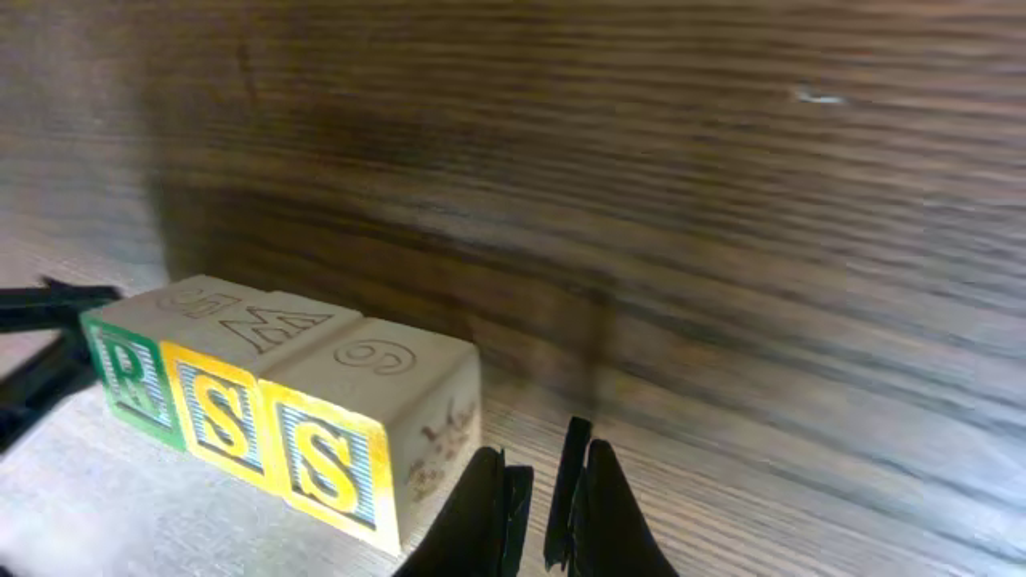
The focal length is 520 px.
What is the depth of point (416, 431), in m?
0.09
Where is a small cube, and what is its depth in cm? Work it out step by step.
Pixel: (254, 337)
Opposite edges: (197, 454), (281, 291)
Apparent size = sqrt((281 - 197)^2 + (454 - 291)^2) = 183 px
Physical size: about 4.1 cm
Depth = focal length * physical size / apparent size = 520 * 4.1 / 183 = 11.7 cm
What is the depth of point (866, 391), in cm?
7.8
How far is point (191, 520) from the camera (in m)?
0.21
